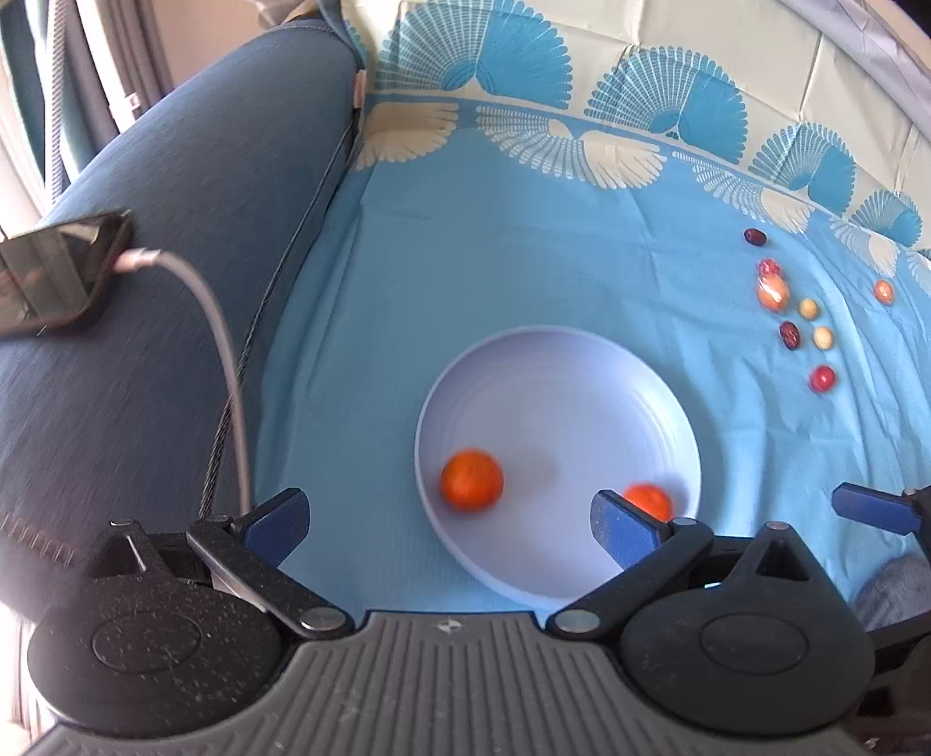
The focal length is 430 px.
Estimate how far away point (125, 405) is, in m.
0.160
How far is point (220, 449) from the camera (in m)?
0.229
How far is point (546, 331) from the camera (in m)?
0.314
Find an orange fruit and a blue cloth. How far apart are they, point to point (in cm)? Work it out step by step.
Orange fruit: pixel (473, 478), depth ≈ 24.8 cm
Blue cloth: pixel (447, 248), depth ≈ 38.6 cm
Gap across the image ≈ 18.3 cm
Depth gap = 38.6 − 24.8 = 13.8 cm
Total distance = √(gap across the image² + depth gap²) = √(18.3² + 13.8²) = 22.9 cm
